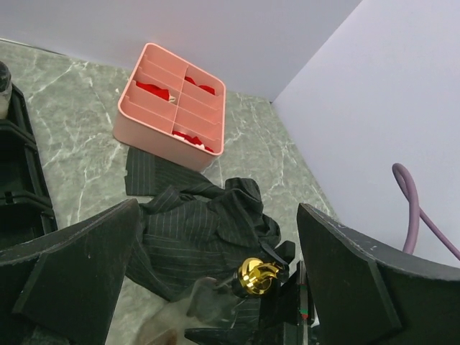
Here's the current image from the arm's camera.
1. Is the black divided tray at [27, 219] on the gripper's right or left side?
left
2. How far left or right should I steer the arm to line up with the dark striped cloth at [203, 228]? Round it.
4 cm to the left
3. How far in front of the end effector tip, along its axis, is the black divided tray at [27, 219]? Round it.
11 cm
